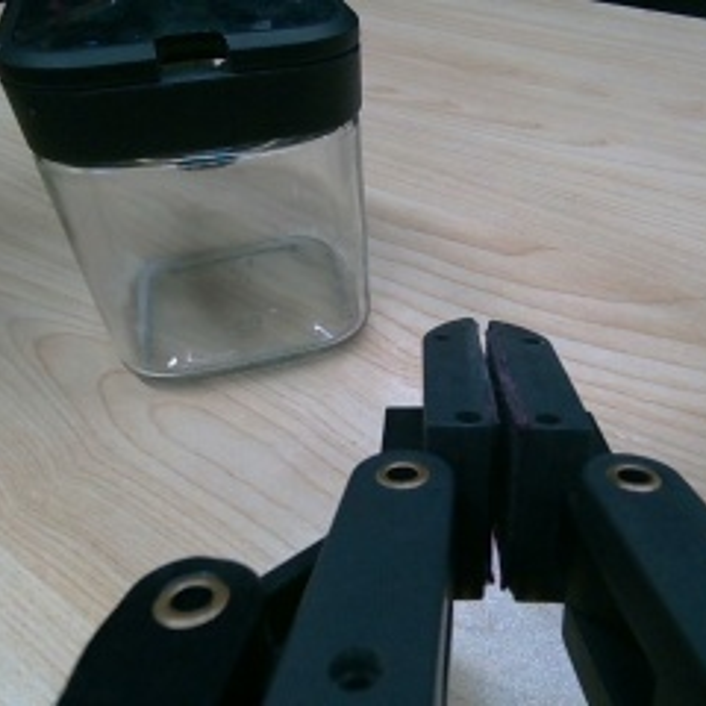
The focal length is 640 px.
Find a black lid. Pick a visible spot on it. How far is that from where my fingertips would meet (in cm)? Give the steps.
Where the fingertips would meet: at (479, 390), depth ≈ 11.2 cm
Black lid: at (142, 80), depth ≈ 12.2 cm
Forward = object depth − fingertip depth = 12.2 − 11.2 = 1.0 cm
Right of the fingertips ≈ -6.4 cm
Down from the fingertips ≈ -5.9 cm
Distance = √(forward² + right² + down²) = √(1.0² + (-6.4)² + (-5.9)²) = 8.8 cm
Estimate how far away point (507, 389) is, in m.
0.088
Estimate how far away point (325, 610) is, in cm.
5.3
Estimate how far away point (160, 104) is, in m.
0.125
